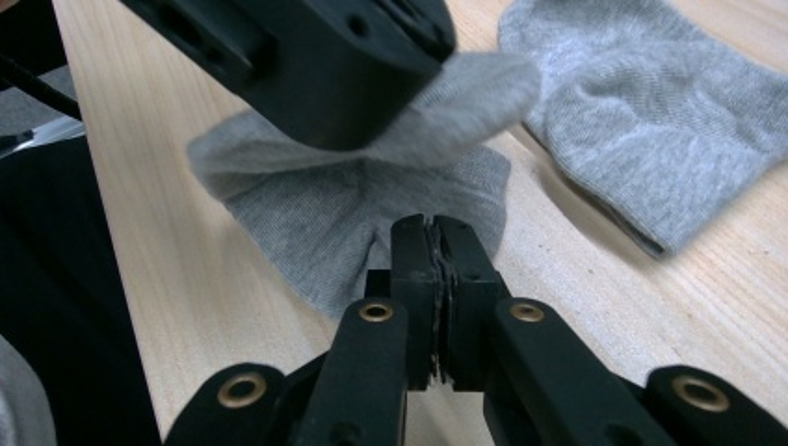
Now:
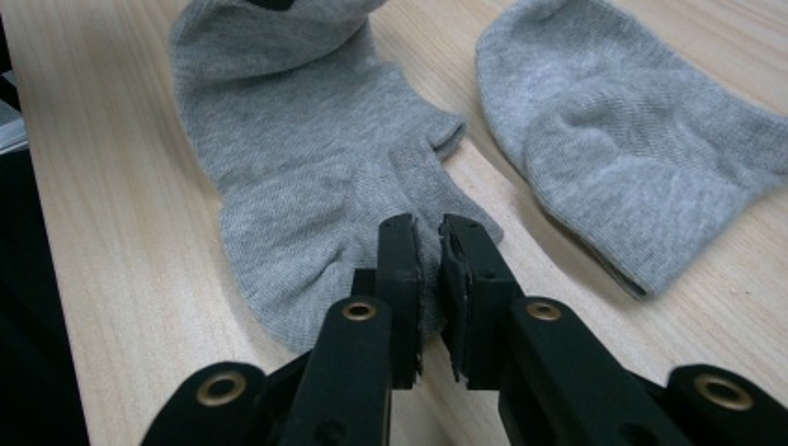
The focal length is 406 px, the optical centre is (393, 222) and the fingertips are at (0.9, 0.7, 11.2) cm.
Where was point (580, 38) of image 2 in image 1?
[601, 15]
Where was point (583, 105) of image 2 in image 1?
[602, 74]
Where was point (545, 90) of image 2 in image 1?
[565, 64]
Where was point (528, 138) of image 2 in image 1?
[549, 109]
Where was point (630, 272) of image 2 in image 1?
[648, 229]
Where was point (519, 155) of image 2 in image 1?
[539, 125]
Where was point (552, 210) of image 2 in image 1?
[572, 175]
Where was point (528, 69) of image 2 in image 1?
[549, 46]
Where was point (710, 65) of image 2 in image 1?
[732, 39]
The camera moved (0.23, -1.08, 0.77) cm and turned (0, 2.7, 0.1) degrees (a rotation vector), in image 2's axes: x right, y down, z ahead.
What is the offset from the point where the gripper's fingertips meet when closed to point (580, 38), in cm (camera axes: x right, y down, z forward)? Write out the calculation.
Match in image 1: (601, 15)
Lens distortion: small
Without the rotation = (601, 15) rotated by (0, -2.7, -0.1) degrees = (577, 19)
Disparity in y = 19 − 38 = -19 px
Pixels from centre = 19 − 222 = -203 px
Depth = (focal length × move down − pixels from centre × move ahead) / disparity = (406 × (-1.08) − (-203) × 0.77) / (-19) = (-438.48 − (-156.31)) / (-19) = -282.17 / (-19) = 14.9 cm
Right of the camera = (x − centre x) × depth / focal length = (580 − 393) × 14.9 / 406 = 6.9 cm
Down from the camera = (y − centre y) × depth / focal length = (38 − 222) × 14.9 / 406 = -6.8 cm
Offset = (right, down, depth) − fingertips = (6.9, -6.8, 14.9) − (0.9, 0.7, 11.2) = (6.0, -7.5, 3.7) cm
Between the fingers? no
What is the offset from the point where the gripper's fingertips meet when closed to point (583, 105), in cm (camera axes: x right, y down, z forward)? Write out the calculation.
Match in image 1: (602, 74)
Lens distortion: small
Without the rotation = (602, 74) rotated by (0, -2.7, -0.1) degrees = (578, 77)
Disparity in y = 77 − 105 = -28 px
Pixels from centre = 77 − 222 = -145 px
Depth = (focal length × move down − pixels from centre × move ahead) / disparity = (406 × (-1.08) − (-145) × 0.77) / (-28) = (-438.48 − (-111.65)) / (-28) = -326.83 / (-28) = 11.7 cm
Right of the camera = (x − centre x) × depth / focal length = (583 − 393) × 11.7 / 406 = 5.5 cm
Down from the camera = (y − centre y) × depth / focal length = (105 − 222) × 11.7 / 406 = -3.4 cm
Offset = (right, down, depth) − fingertips = (5.5, -3.4, 11.7) − (0.9, 0.7, 11.2) = (4.6, -4.1, 0.5) cm
Between the fingers? no
